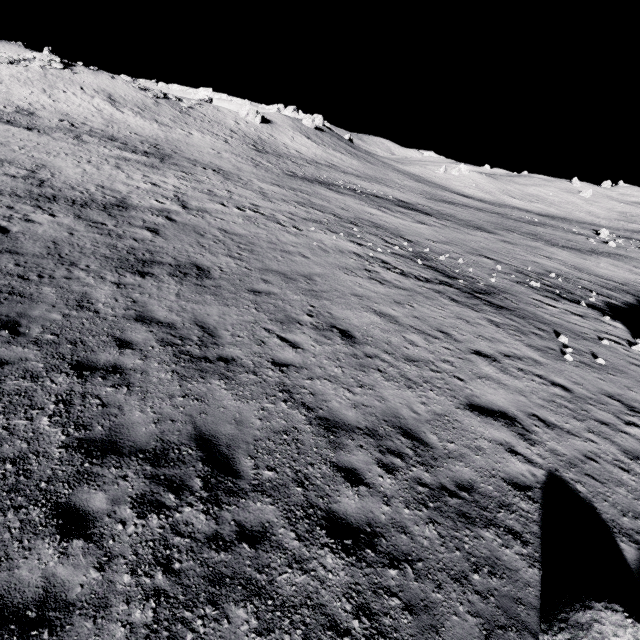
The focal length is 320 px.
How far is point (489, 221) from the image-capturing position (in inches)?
1660

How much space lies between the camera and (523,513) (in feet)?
19.6

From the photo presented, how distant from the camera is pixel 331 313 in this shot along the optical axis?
11.2m

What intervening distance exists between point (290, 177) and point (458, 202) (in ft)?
104

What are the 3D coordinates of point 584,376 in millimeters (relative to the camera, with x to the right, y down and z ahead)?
(9254, 1977, 11195)

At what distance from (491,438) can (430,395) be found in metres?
1.66

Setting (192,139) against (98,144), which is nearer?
(98,144)

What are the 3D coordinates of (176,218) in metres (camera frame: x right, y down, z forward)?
(-7.29, -5.16, 16.27)

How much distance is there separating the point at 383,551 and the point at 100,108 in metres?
52.6

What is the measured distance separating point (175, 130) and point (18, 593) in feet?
162

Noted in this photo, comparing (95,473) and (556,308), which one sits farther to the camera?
(556,308)

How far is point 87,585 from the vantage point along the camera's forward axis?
3668mm

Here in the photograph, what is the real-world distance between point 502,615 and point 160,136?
45.7 meters

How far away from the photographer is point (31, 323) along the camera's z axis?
735cm

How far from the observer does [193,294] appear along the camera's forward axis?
10242mm

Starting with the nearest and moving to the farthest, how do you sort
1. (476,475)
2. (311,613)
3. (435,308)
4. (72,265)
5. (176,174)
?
(311,613), (476,475), (72,265), (435,308), (176,174)

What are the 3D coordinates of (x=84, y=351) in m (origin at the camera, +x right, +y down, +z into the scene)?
(-5.11, 0.68, 6.95)

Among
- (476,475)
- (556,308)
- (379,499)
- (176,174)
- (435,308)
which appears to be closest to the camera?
(379,499)

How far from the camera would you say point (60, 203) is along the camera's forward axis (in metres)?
14.6

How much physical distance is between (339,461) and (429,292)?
1097 cm

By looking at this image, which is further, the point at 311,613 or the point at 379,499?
the point at 379,499

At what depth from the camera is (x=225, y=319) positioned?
369 inches

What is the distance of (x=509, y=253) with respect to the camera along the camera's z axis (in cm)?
2741
